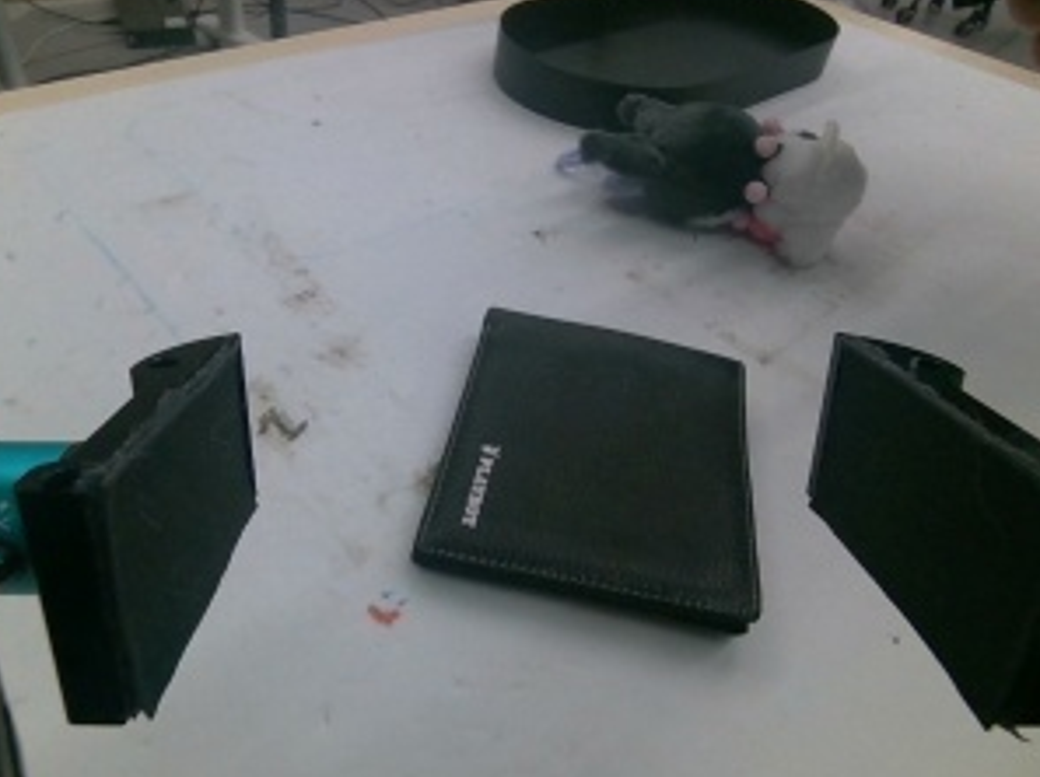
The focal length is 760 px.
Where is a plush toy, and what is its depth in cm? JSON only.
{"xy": [737, 173], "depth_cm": 35.9}
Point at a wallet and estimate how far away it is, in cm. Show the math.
Location: (586, 505)
Opposite edges: (449, 433), (747, 497)
Span in pixels = √((747 - 449)² + (497 - 433)²) = 305 px
Physical span ≈ 9.8 cm
Distance = focal length × physical span / span in pixels = 760 × 9.8 / 305 = 24.4 cm
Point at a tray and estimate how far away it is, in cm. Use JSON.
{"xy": [674, 36], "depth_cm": 59.2}
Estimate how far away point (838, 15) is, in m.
0.694
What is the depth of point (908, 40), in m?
0.663
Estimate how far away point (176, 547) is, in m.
0.081
